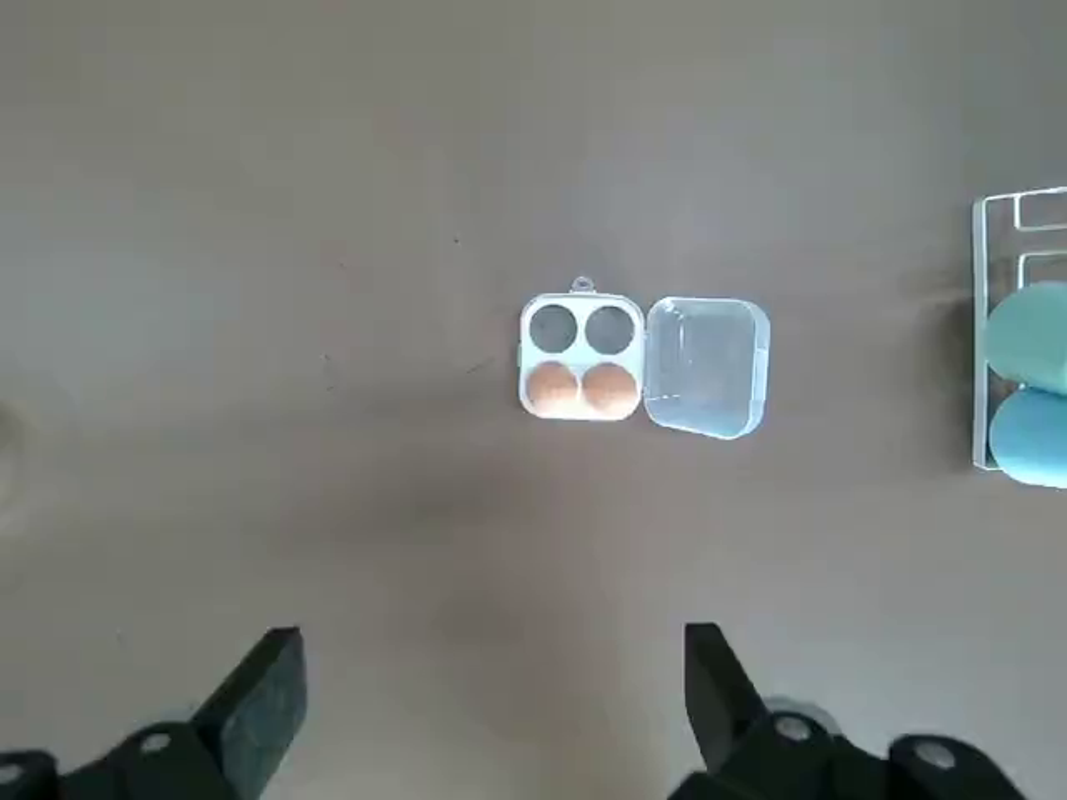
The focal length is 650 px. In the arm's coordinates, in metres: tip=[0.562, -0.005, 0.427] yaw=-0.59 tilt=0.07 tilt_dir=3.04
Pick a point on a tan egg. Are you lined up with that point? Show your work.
Tan egg: pixel (609, 387)
Going straight down, the gripper lands at: (556, 400)
Gap right in the picture: about 0.042 m
Gap up in the picture: about 0.010 m
Picture right, in the arm's axes = (cos(yaw), sin(yaw)) = (cos(-0.59), sin(-0.59)) = (0.831, -0.556)
Picture up, in the arm's axes = (-sin(yaw), cos(yaw)) = (0.556, 0.831)
Move = gap right * picture right + gap up * picture up = 0.042 * (0.831, -0.556) + 0.010 * (0.556, 0.831) = (0.040, -0.015) m
Target = tip + move = (0.562, -0.005) + (0.040, -0.015) = (0.602, -0.020) m
Length of the move = sqrt(0.040^2 + (-0.015)^2) = 0.043 m
Lined up (within 0.02 m)? 0.043 >= 0.02, so no
